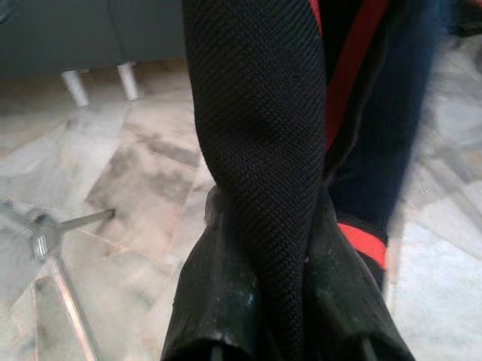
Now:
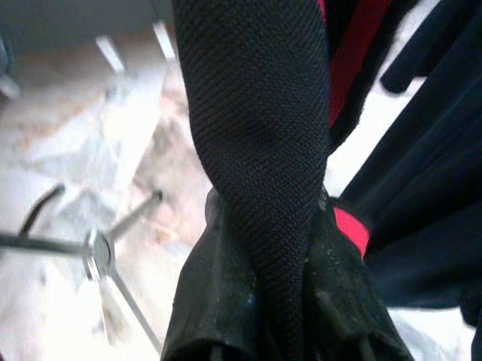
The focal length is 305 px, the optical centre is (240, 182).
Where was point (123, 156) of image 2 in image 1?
[78, 178]
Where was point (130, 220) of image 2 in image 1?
[81, 221]
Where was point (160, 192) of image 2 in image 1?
[112, 210]
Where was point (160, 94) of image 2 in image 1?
[121, 126]
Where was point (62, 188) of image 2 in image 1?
[9, 206]
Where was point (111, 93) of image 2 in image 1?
[72, 123]
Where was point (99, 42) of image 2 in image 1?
[66, 77]
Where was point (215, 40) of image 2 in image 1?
on the gripper
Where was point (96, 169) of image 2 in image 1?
[49, 189]
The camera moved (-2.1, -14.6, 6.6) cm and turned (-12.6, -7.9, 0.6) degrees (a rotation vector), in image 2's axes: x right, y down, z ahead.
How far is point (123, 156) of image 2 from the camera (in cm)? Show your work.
Match in image 1: (78, 178)
Lens distortion: small
With the camera's turn undone = (78, 178) rotated by (12.6, 7.9, -0.6) degrees = (125, 113)
Disparity in y = 113 - 156 = -43 px
Pixels from centre = 113 - 182 = -69 px
Depth = (focal length * move down - pixels from centre * move ahead) / disparity = (305 * (-14.6) - (-69) * 6.6) / (-43) = (-4453 - (-455.4)) / (-43) = -3997.6 / (-43) = 93.0 cm
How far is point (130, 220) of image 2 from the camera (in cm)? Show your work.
Match in image 1: (81, 221)
Lens distortion: small
With the camera's turn undone = (81, 221) rotated by (12.6, 7.9, -0.6) degrees = (132, 155)
Disparity in y = 155 - 220 = -65 px
Pixels from centre = 155 - 182 = -27 px
Depth = (focal length * move down - pixels from centre * move ahead) / disparity = (305 * (-14.6) - (-27) * 6.6) / (-65) = (-4453 - (-178.2)) / (-65) = -4274.8 / (-65) = 65.8 cm
